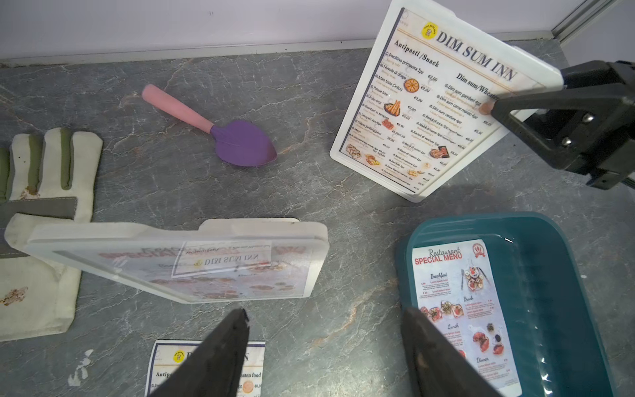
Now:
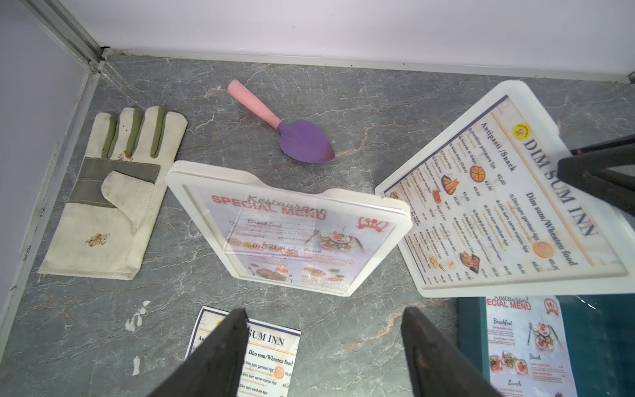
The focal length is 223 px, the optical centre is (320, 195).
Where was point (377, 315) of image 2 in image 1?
[340, 308]
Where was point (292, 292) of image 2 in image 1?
[251, 305]
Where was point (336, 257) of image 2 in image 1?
[275, 275]
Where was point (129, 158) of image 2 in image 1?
[35, 195]
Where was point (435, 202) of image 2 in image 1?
moved
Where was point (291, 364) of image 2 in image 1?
[259, 376]
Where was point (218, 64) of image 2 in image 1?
[130, 65]
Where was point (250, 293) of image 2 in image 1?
[207, 315]
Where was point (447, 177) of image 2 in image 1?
moved
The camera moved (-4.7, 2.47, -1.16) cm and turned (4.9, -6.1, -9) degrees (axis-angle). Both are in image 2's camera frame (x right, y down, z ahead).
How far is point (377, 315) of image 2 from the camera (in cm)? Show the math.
Same point in image 1: (340, 308)
Lens distortion: small, but non-square pixels can throw off triangulation
Depth: about 32.0 cm
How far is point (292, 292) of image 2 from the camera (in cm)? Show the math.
Same point in image 1: (251, 305)
Lens distortion: small, but non-square pixels can throw off triangulation
Depth: about 32.2 cm
